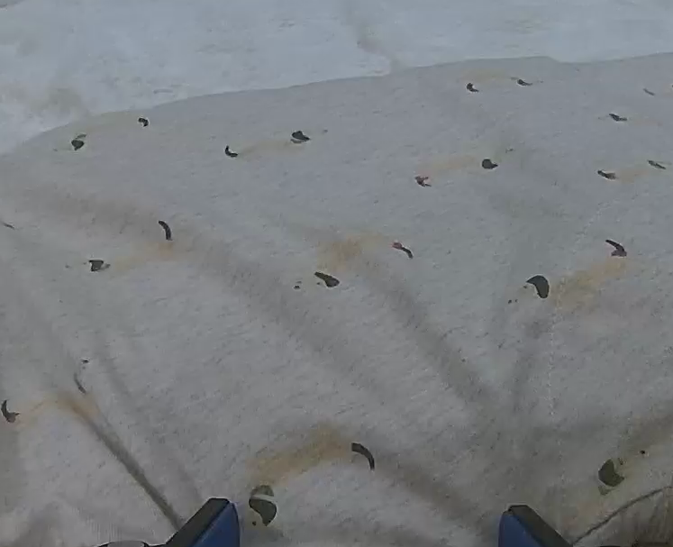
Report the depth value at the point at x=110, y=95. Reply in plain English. The point at x=110, y=95 appears at a camera distance of 40.9 centimeters.
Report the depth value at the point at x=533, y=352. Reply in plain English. The point at x=533, y=352 appears at a camera distance of 17.9 centimeters.
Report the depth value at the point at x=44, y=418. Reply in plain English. The point at x=44, y=418 appears at a camera distance of 16.0 centimeters.
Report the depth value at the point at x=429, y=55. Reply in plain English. The point at x=429, y=55 appears at a camera distance of 42.0 centimeters.
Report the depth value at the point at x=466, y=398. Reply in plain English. The point at x=466, y=398 appears at a camera distance of 16.5 centimeters.
